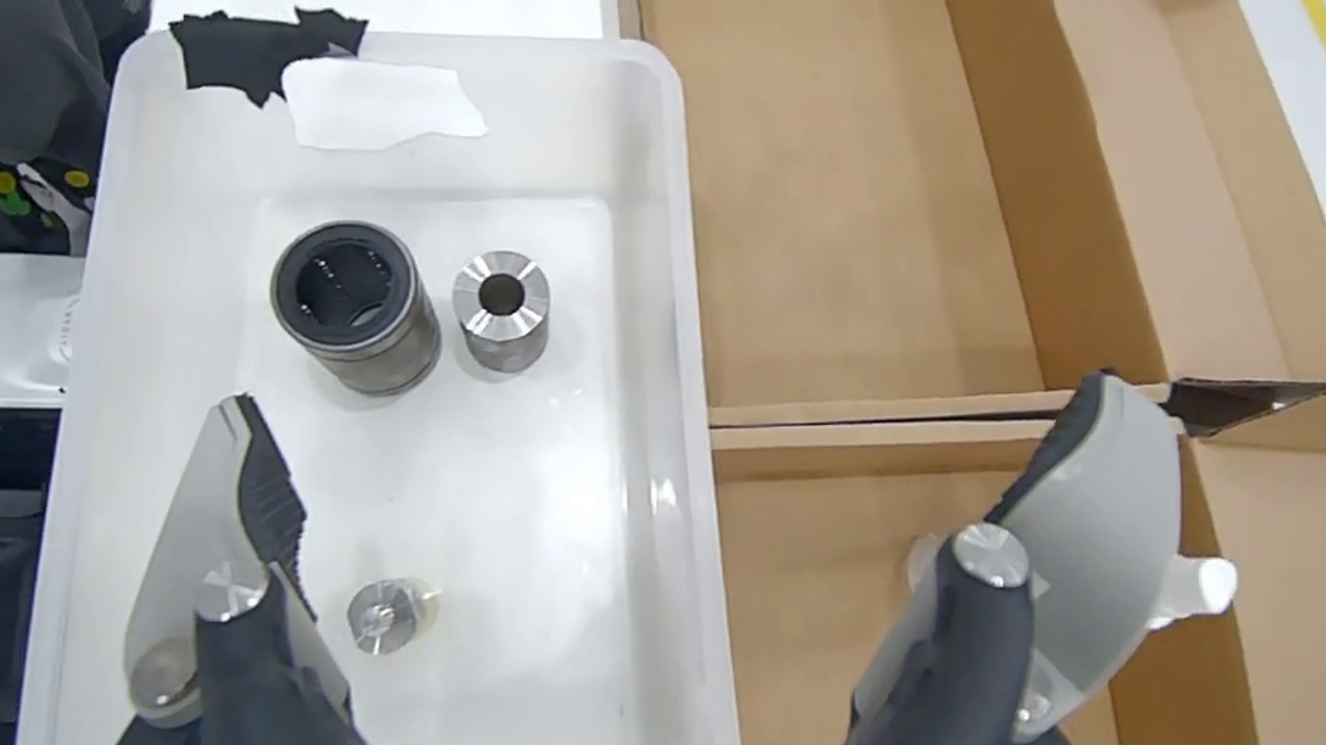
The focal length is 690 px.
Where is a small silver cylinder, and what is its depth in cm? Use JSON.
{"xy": [350, 299], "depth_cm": 29.6}
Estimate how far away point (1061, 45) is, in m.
0.330
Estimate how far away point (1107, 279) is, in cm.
30.8
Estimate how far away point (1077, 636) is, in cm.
8.4
